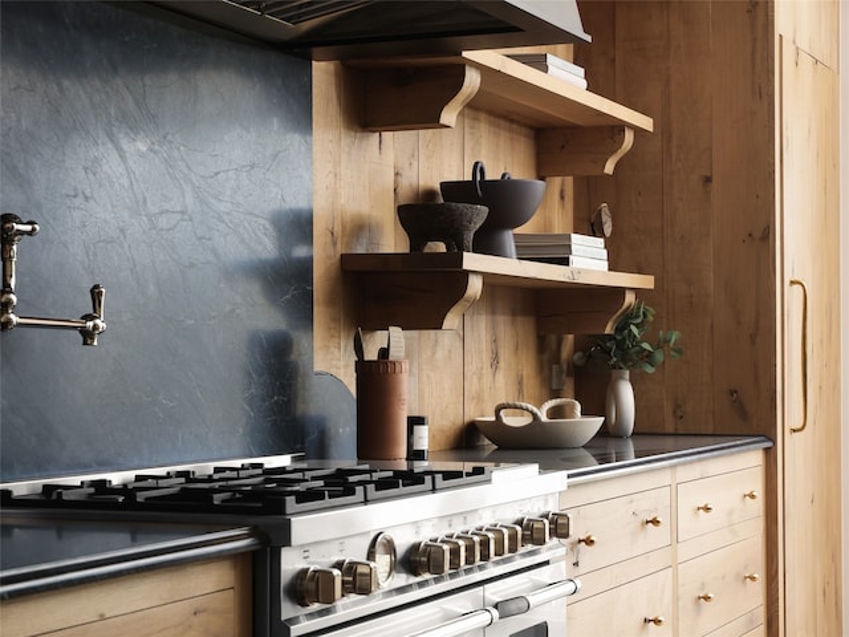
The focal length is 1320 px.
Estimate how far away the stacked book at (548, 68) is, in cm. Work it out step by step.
Edges: (508, 54), (588, 87)
Actual size ≈ 21.3 cm
Apparent size = sqrt((588 - 508)^2 + (87 - 54)^2) = 87 px
Depth = focal length * actual size / apparent size = 1320 * 21.3 / 87 = 323.2 cm
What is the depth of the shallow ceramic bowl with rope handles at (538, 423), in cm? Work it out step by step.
Edges: (473, 423), (604, 421)
Actual size ≈ 31.2 cm
Apparent size = sqrt((604 - 473)^2 + (423 - 421)^2) = 131 px
Depth = focal length * actual size / apparent size = 1320 * 31.2 / 131 = 314.4 cm
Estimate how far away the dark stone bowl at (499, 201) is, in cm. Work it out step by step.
Edges: (439, 183), (535, 213)
Actual size ≈ 23.0 cm
Apparent size = sqrt((535 - 439)^2 + (213 - 183)^2) = 101 px
Depth = focal length * actual size / apparent size = 1320 * 23.0 / 101 = 300.6 cm
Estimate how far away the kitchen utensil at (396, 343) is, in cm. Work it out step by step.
Edges: (395, 326), (395, 360)
Actual size ≈ 7.0 cm
Apparent size = 360 - 326 = 34 px
Depth = focal length * actual size / apparent size = 1320 * 7.0 / 34 = 271.8 cm
